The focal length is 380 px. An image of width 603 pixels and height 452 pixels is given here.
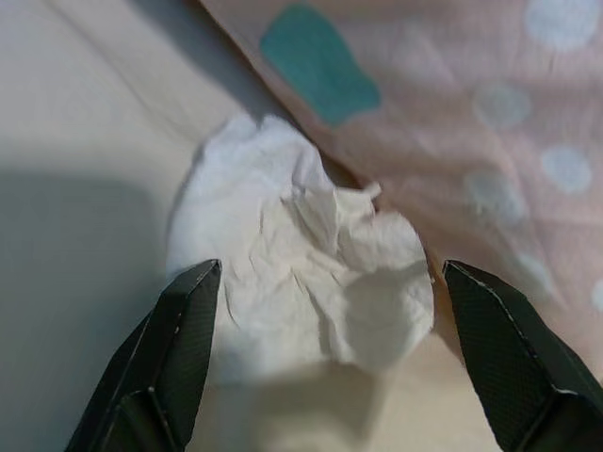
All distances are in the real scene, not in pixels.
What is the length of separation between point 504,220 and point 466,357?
0.131ft

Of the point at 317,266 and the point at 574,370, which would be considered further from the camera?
the point at 317,266

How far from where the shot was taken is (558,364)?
2.68 inches

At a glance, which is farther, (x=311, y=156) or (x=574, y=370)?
(x=311, y=156)

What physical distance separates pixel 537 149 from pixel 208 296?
3.64 inches

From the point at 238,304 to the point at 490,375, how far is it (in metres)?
0.070

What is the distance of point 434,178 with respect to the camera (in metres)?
0.116

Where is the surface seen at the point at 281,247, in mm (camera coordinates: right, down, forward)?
(-7, 9, 129)

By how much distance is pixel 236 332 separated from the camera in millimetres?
115

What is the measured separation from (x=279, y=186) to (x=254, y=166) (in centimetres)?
1.1

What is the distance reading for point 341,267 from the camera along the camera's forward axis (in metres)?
0.133

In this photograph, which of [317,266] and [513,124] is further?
[317,266]

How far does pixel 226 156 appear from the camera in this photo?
0.131 m

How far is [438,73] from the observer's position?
9.7cm

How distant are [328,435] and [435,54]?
0.390ft

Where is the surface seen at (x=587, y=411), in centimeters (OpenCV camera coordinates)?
(4.8, 3.2, 6.4)

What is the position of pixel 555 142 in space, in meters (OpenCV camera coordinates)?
(0.063, -0.019, 0.094)

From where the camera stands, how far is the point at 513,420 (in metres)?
0.075

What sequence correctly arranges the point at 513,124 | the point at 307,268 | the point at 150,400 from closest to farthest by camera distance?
the point at 150,400, the point at 513,124, the point at 307,268

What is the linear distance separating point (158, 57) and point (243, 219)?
3.09 inches

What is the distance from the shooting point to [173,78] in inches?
5.84

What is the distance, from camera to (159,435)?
0.070m

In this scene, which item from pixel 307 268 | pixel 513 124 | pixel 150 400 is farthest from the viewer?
pixel 307 268
